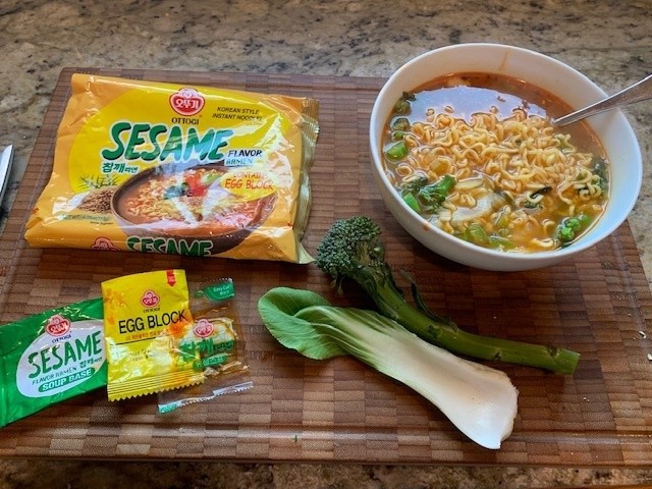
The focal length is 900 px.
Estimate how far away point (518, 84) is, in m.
0.625
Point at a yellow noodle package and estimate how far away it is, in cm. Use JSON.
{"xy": [178, 171], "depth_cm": 60.2}
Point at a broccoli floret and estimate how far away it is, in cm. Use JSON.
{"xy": [379, 283], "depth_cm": 55.4}
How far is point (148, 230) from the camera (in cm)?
57.3
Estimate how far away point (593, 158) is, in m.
0.597
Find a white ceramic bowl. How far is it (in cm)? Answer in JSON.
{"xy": [544, 79], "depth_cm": 61.6}
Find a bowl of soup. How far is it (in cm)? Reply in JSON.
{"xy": [501, 157], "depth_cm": 59.7}
